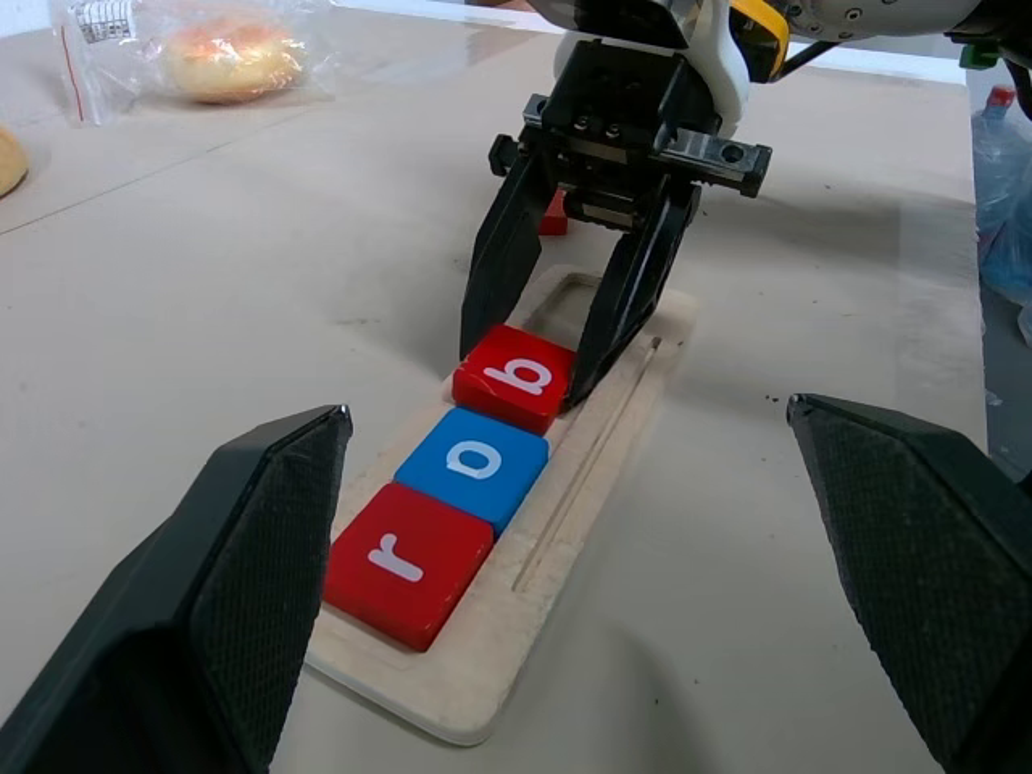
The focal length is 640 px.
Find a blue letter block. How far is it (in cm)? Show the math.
Location: (474, 463)
Opposite edges: (427, 436), (526, 491)
Span in pixels = √((526 − 427)² + (491 − 436)²) = 113 px
Real span ≈ 3.1 cm
Depth = focal length × real span ÷ span in pixels = 640 × 3.1 ÷ 113 = 17.6 cm
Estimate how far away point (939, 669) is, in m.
0.068
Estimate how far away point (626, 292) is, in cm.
18.7
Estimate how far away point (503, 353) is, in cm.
19.1
